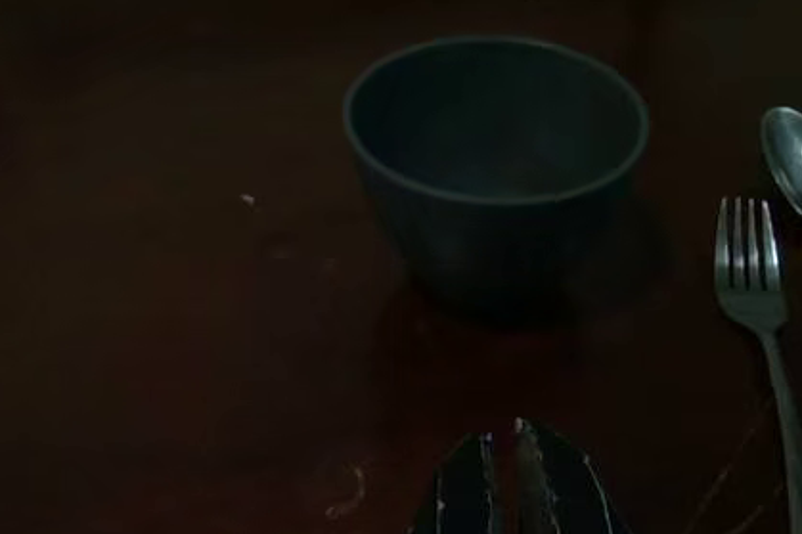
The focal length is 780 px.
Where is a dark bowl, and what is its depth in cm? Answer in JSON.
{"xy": [498, 146], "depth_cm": 30.8}
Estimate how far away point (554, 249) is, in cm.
25.4
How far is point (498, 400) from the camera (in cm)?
27.0
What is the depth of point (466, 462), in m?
0.10
